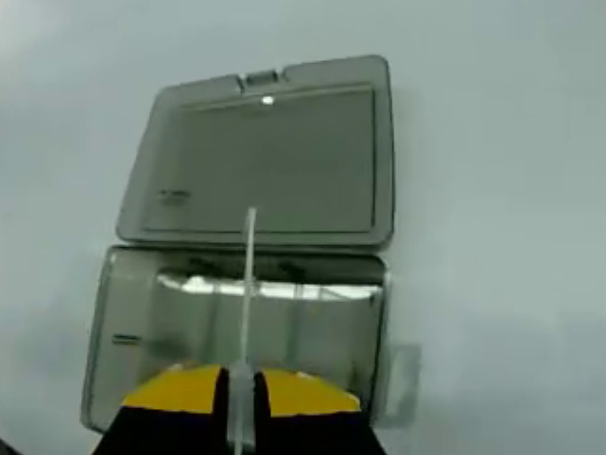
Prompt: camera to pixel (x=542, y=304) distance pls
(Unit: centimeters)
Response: It's 18.3 centimeters away.

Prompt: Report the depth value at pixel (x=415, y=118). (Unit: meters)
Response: Somewhere near 0.233 meters.

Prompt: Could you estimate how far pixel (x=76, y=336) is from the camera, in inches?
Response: Pixel (x=76, y=336) sits about 10.3 inches away.

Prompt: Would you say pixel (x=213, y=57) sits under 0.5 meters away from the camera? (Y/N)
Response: Y.

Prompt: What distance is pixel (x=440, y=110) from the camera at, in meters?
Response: Close to 0.229 meters.

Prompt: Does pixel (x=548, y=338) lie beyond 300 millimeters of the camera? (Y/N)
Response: N.

